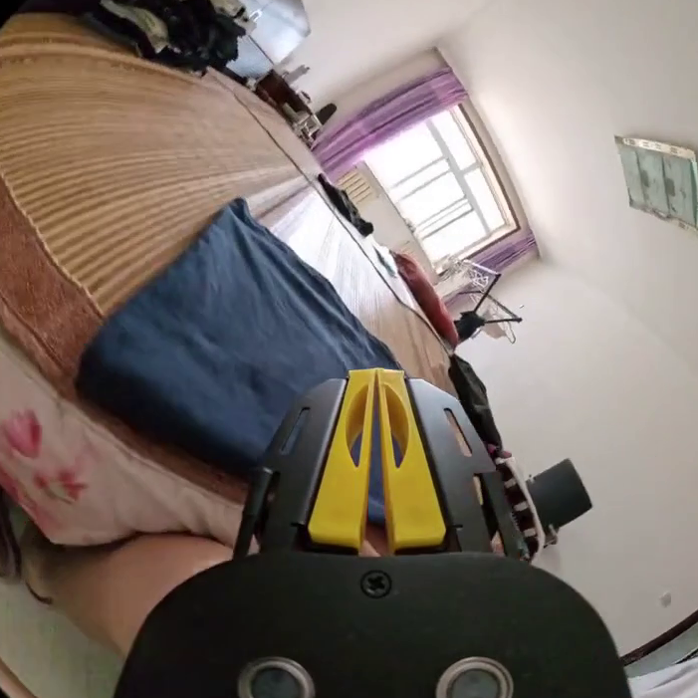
Query: Are the camera and pixel (280,407) separated by more than 0.21 m? (yes/no)
Result: Yes
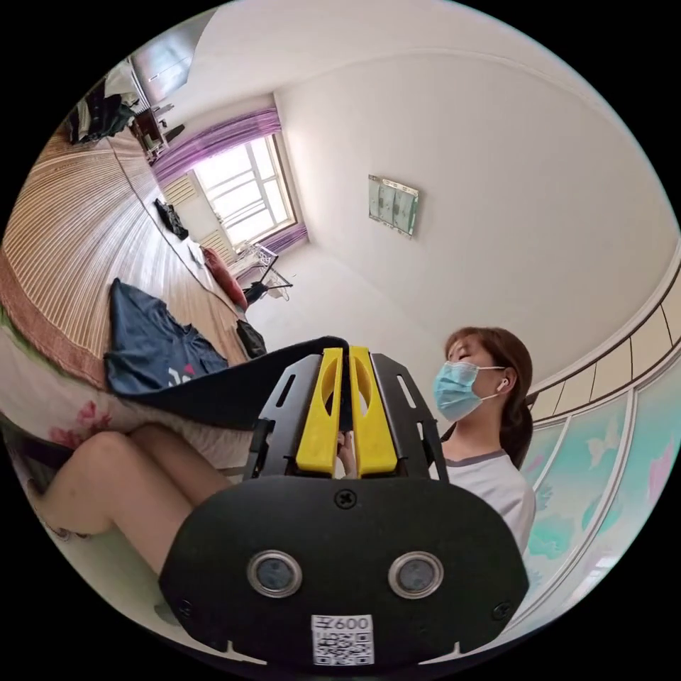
Query: Are the camera and pixel (342,203) separated by more than 8 m? (yes/no)
Result: No
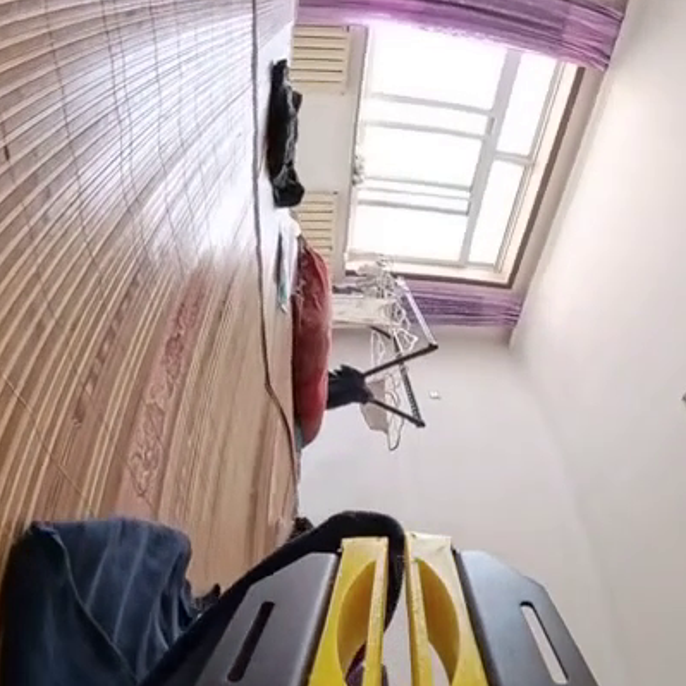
Query: Are the camera and pixel (320,174) separated by more than 3.7 m? (yes/no)
Result: Yes
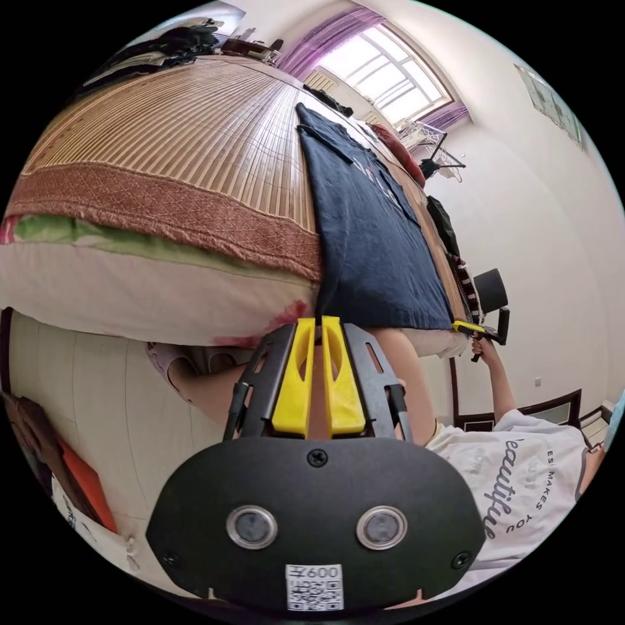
Query: Are the camera and pixel (265,271) separated by more than 0.094 m? (yes/no)
Result: Yes
